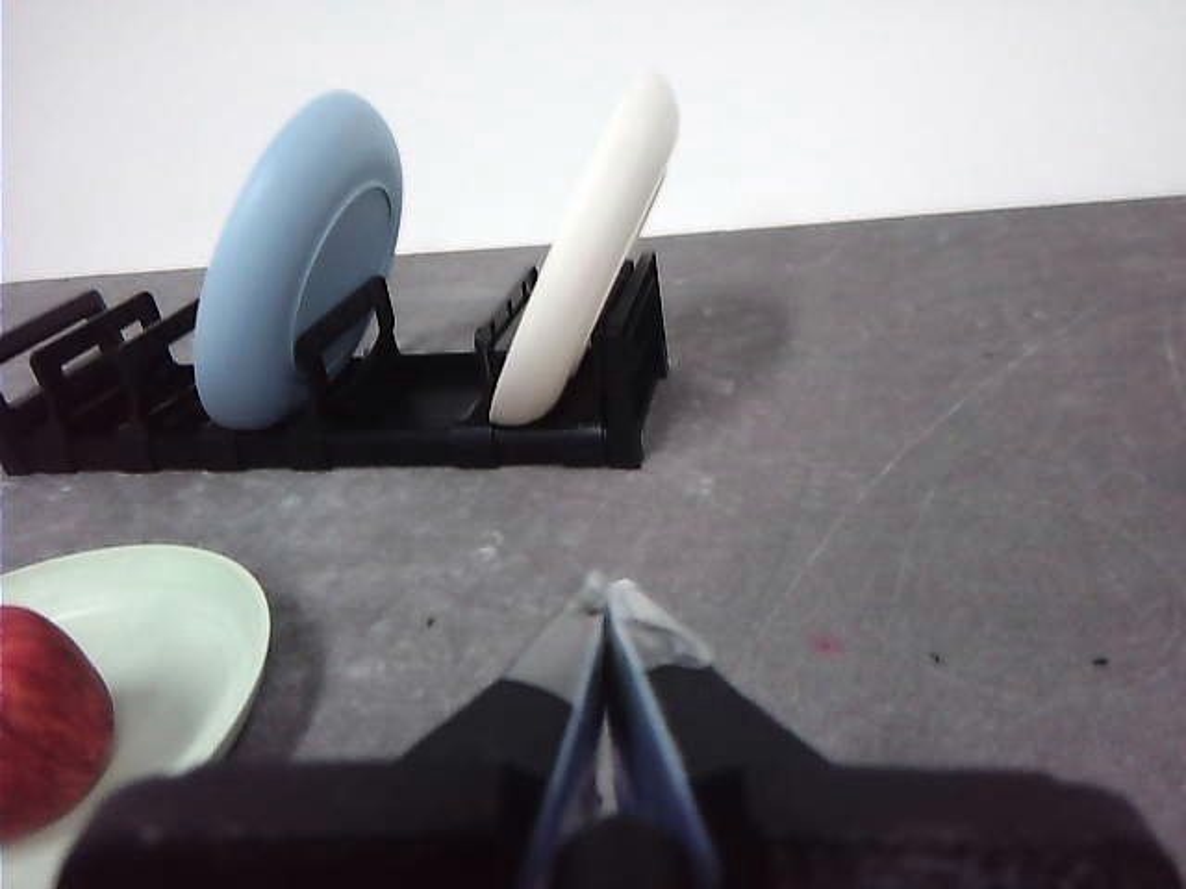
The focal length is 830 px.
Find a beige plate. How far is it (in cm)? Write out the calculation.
Location: (584, 241)
Edges: (511, 425), (667, 82)
Size in the image = √((667 − 511)² + (425 − 82)²) = 377 px
True size ≈ 17.5 cm
Depth = focal length × true size ÷ size in the image = 830 × 17.5 ÷ 377 = 38.5 cm
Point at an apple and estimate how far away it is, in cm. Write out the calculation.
Location: (47, 741)
Edges: (57, 628), (57, 819)
Size in the image = 819 − 628 = 191 px
True size ≈ 6.2 cm
Depth = focal length × true size ÷ size in the image = 830 × 6.2 ÷ 191 = 26.9 cm
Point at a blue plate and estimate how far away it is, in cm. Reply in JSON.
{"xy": [295, 262], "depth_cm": 40.2}
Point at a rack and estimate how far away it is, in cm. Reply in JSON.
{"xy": [428, 417], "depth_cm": 50.3}
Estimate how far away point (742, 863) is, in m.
0.060
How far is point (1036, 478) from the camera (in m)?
0.377
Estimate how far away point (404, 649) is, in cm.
33.9
